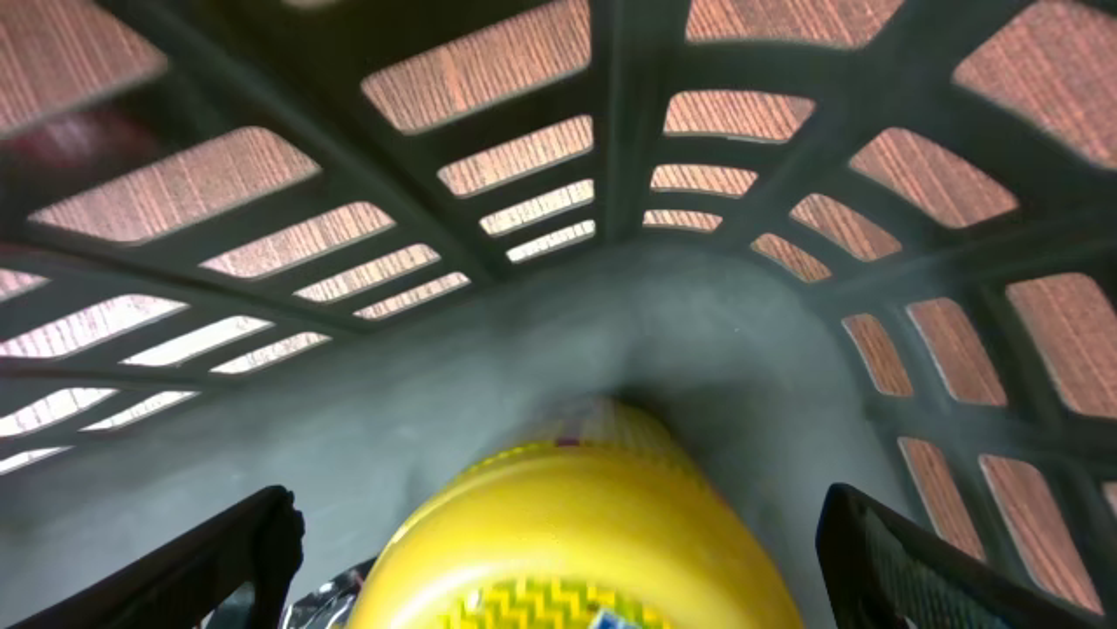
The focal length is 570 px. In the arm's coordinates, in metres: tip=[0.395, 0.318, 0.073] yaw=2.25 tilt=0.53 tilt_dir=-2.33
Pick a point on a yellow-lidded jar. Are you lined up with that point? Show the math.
Yellow-lidded jar: at (580, 535)
Going straight down, the gripper lands at: (553, 516)
Offset right in the picture ≈ 0.006 m
Offset up in the picture ≈ 0.009 m (measured in the arm's xy plane; from this camera angle, the point appears below the landing spot)
Picture right, in the arm's axes = (cos(yaw), sin(yaw)) = (cos(2.25), sin(2.25)) = (-0.628, 0.778)
Picture up, in the arm's axes = (-sin(yaw), cos(yaw)) = (-0.778, -0.628)
Move = offset right × picture right + offset up × picture up = 0.006 × (-0.628, 0.778) + 0.009 × (-0.778, -0.628) = (-0.011, -0.001) m
New position = tip + move = (0.395, 0.318) + (-0.011, -0.001) = (0.384, 0.317) m
Distance to move = √((-0.011)² + (-0.001)²) = 0.011 m
Lined up (within 0.02 m)? 0.011 < 0.02, so yes
